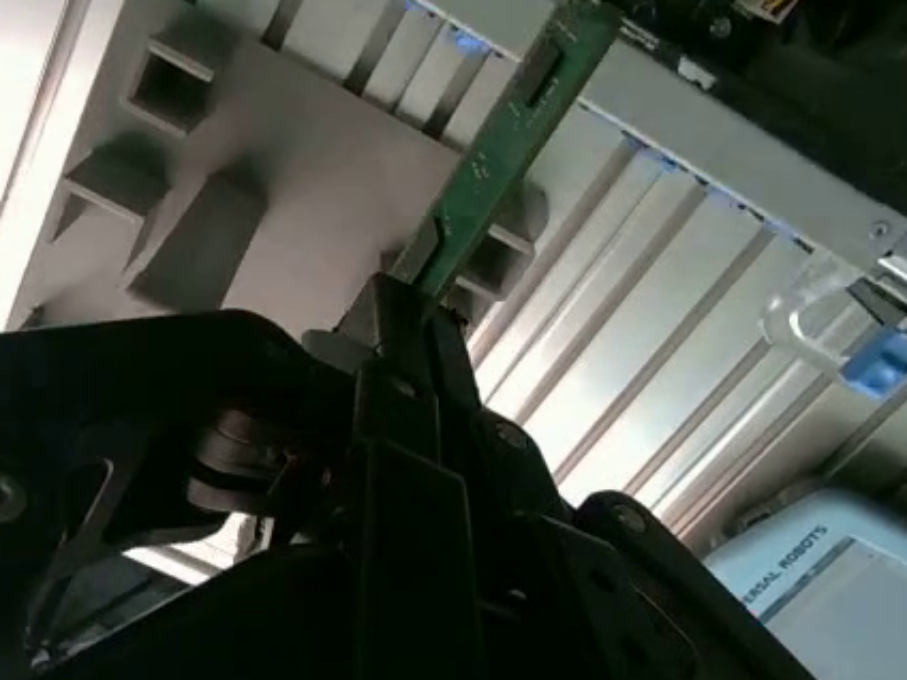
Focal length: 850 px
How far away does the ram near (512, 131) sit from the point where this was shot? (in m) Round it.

roughly 0.16 m

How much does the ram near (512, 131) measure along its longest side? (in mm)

roughly 62 mm

